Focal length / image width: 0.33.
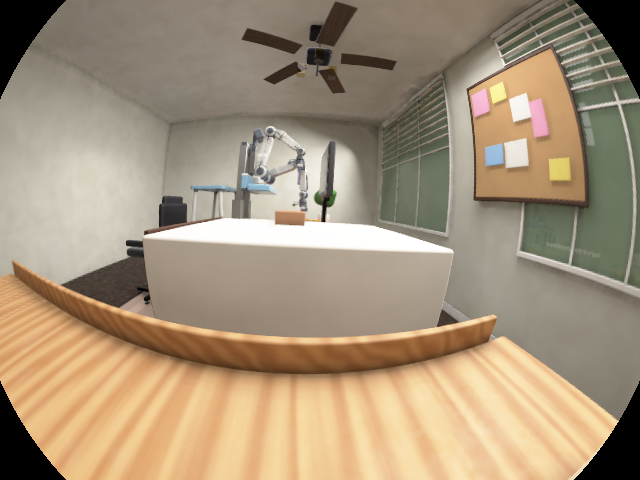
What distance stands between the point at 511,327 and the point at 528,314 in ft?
0.658

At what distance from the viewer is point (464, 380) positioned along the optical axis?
6.82 inches

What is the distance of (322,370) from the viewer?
8.32 inches

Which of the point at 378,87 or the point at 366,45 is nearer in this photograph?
the point at 366,45

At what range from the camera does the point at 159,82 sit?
6.431ft

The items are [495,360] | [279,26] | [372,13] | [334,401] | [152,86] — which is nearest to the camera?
[334,401]

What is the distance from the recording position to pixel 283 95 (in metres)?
3.065

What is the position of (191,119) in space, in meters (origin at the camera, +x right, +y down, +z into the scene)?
(-2.971, -2.786, 3.680)

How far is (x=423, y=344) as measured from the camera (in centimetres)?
22.1

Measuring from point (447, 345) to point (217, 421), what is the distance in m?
0.288

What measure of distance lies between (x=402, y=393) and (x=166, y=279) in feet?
1.882

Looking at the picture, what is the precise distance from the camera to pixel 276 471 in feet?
0.279

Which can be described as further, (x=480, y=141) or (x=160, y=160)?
(x=160, y=160)

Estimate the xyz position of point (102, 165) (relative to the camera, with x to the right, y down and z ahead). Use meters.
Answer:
(-3.512, -1.203, 1.932)

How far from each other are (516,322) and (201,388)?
6.365 ft

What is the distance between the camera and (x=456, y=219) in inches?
76.46

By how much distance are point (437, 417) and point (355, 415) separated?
0.275 feet

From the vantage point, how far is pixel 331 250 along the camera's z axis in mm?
482

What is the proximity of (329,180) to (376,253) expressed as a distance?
1.565 meters

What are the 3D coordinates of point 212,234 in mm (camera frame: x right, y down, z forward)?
(-294, -15, 525)

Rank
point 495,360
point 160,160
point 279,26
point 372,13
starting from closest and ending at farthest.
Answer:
1. point 495,360
2. point 372,13
3. point 279,26
4. point 160,160

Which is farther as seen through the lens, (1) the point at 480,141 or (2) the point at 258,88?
(2) the point at 258,88

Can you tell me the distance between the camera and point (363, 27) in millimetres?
1353
